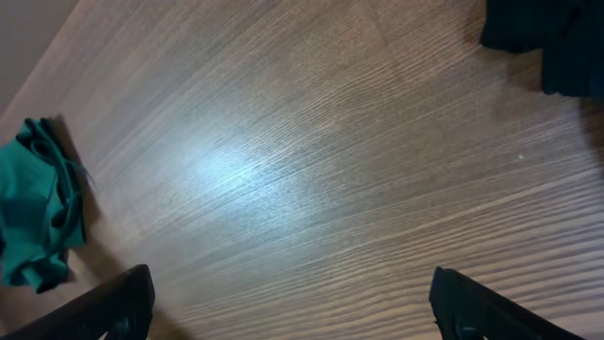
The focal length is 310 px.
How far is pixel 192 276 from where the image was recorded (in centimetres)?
43.8

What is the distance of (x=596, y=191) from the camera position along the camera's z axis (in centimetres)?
22.9

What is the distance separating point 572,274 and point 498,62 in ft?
0.587

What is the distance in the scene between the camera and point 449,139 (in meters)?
0.270

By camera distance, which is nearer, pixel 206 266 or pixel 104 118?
pixel 206 266

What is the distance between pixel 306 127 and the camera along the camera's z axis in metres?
0.331

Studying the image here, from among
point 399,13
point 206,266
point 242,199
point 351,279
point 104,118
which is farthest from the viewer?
point 104,118

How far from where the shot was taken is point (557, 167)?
0.238m

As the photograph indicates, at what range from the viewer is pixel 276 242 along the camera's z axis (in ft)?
1.198

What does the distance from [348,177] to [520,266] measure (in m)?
0.166

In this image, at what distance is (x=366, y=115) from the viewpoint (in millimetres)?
300

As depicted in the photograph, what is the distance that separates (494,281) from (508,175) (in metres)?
0.095

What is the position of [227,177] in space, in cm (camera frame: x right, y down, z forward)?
(-9.0, 1.0, 38.7)

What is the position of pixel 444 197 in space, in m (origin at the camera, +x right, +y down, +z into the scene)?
(0.133, 0.026, 0.277)

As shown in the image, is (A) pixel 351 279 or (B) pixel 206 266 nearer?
(A) pixel 351 279

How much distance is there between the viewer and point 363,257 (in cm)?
31.8

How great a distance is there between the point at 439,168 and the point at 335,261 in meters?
0.145
